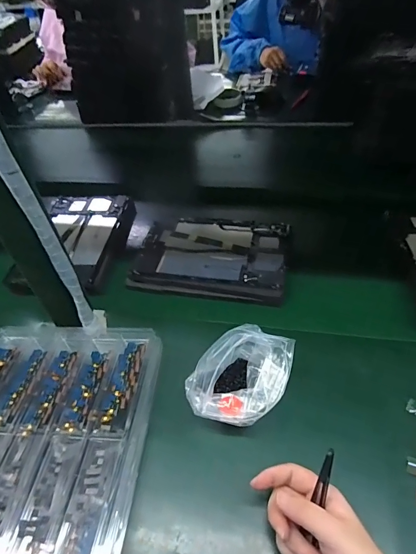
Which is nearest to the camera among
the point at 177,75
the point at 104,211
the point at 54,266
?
the point at 54,266

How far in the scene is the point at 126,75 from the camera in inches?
36.65

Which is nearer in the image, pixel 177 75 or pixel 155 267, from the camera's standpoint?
pixel 155 267

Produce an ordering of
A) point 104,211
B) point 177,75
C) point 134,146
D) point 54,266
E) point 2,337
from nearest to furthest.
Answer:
point 54,266
point 2,337
point 104,211
point 177,75
point 134,146

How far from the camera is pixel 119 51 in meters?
0.892

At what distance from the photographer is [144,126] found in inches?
39.79

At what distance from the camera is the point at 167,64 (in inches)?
35.38

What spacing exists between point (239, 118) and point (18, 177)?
814 mm

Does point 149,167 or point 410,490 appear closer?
point 410,490

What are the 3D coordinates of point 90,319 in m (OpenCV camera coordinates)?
(-0.159, 0.057, 0.488)

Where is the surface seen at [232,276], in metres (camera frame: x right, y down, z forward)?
(0.037, 0.000, 0.542)

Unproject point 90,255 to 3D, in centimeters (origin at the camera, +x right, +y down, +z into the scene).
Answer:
(-19.7, -3.5, 60.2)

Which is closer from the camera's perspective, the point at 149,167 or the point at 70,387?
the point at 70,387

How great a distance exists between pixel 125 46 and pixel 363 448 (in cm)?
96.7

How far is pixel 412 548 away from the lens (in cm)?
32.5

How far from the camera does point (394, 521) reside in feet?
1.116

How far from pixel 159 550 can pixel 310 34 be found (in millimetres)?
1345

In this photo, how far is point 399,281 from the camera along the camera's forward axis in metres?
0.518

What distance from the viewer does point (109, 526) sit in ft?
1.080

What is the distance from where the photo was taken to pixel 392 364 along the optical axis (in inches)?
17.29

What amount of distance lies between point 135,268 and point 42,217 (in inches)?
8.43

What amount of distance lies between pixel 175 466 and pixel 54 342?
0.226 meters

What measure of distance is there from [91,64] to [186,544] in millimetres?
1032
